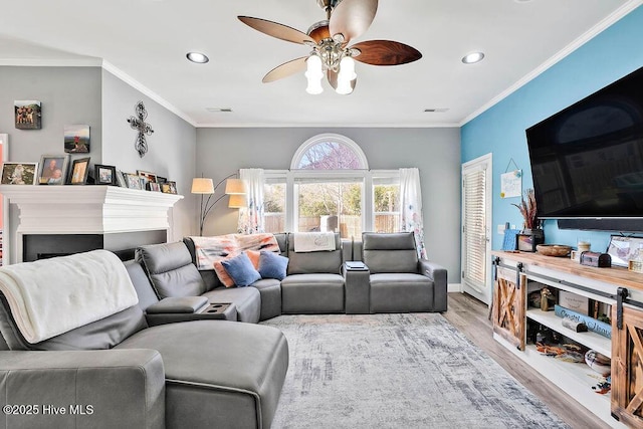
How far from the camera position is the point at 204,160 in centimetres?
498

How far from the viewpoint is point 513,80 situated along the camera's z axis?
10.8 ft

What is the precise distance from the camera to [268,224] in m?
5.05

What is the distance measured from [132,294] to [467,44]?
306 centimetres

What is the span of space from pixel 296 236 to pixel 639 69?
3539mm

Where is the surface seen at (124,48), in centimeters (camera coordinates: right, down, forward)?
(-160, -134, 263)

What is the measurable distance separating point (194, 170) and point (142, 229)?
6.11 feet

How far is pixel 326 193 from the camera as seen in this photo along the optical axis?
16.4 feet

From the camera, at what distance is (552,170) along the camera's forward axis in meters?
2.50

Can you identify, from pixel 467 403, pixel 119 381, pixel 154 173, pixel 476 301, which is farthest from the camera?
pixel 476 301

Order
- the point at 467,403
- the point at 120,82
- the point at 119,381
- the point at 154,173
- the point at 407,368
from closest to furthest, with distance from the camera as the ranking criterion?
the point at 119,381 → the point at 467,403 → the point at 407,368 → the point at 120,82 → the point at 154,173

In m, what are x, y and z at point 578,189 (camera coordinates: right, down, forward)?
(1.81, -0.18, 2.29)

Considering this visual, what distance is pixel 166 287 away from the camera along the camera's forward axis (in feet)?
8.93

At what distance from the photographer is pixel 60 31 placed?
93.8 inches

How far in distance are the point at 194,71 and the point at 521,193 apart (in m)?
3.47

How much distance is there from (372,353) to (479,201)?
2.70 meters

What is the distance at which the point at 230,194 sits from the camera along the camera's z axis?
185 inches

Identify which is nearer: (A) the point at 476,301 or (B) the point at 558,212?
(B) the point at 558,212

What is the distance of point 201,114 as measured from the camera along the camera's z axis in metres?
4.44

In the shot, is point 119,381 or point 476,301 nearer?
point 119,381

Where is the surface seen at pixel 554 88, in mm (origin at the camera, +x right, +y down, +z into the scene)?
(2033, -1098, 2838)

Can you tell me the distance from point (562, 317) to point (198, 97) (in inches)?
162

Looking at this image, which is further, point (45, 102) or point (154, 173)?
point (154, 173)
